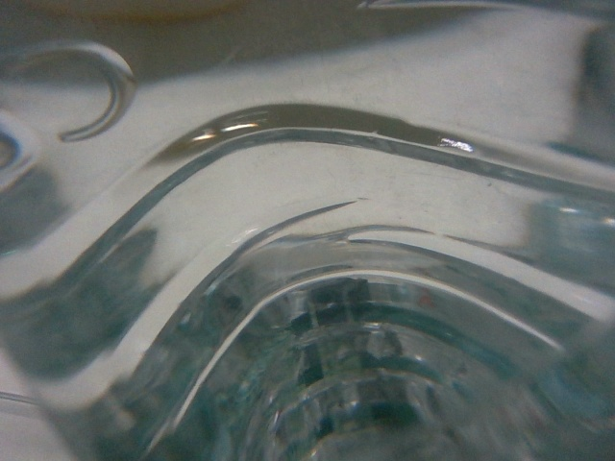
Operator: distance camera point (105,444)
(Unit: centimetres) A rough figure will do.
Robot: 14
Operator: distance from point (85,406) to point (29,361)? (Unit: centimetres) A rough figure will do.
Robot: 3
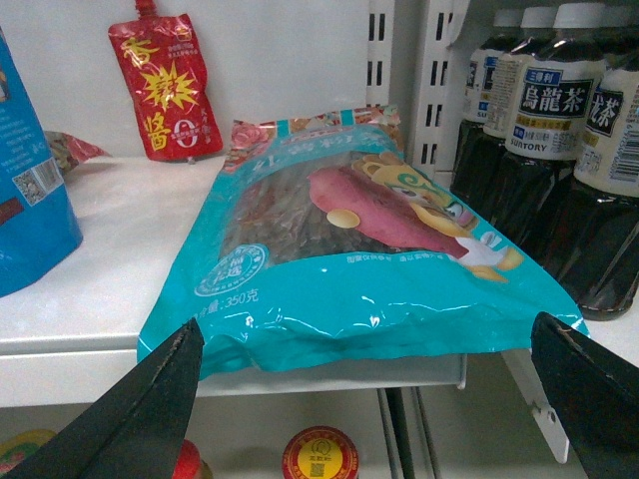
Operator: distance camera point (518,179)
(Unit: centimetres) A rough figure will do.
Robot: 34
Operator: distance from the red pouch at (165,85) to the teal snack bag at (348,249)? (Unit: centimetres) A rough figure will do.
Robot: 35
